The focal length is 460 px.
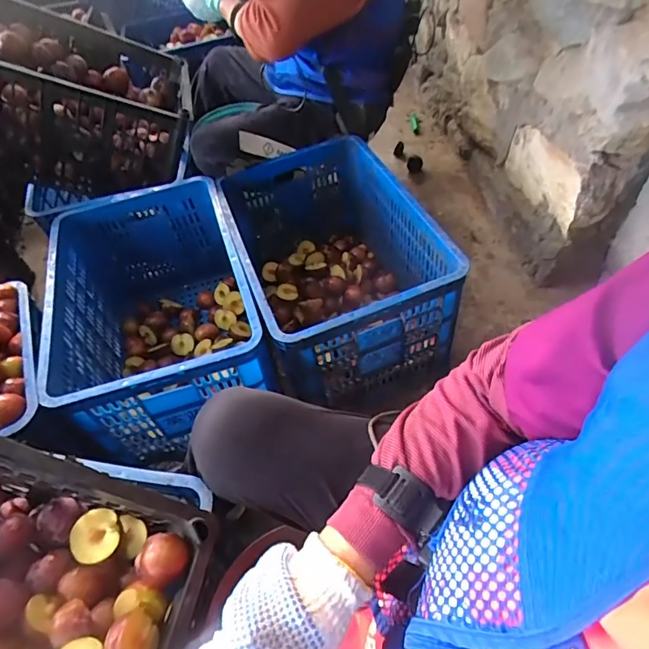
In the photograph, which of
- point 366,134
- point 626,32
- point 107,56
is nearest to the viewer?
point 626,32

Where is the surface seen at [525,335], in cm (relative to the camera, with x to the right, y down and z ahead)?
(15.7, 0.9, 35.6)

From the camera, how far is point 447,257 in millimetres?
869

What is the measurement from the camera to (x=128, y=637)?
1.524 ft

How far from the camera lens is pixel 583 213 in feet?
3.103

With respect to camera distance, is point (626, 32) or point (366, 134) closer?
point (626, 32)

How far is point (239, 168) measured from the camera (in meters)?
1.075

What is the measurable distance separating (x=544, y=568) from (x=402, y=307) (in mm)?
594

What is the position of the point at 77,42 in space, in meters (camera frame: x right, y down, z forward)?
(-0.720, -0.824, 1.333)

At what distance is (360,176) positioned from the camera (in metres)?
1.173

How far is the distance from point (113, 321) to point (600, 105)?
1.157 m

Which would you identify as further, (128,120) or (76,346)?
(128,120)

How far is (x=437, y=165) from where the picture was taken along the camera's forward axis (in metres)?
1.487

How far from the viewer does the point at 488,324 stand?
110.3cm

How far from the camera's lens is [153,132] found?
1.098 meters

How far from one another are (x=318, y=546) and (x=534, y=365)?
21.3 cm

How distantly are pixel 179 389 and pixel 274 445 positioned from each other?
1.127 feet

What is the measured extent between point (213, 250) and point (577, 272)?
924 mm

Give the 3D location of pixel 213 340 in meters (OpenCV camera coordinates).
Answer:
(-0.280, 0.039, 1.145)

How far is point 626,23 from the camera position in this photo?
0.769m

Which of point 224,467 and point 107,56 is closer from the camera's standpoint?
point 224,467

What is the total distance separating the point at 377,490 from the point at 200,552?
0.947 feet

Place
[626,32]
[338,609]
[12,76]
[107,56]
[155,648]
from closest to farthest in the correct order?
[338,609], [155,648], [626,32], [12,76], [107,56]
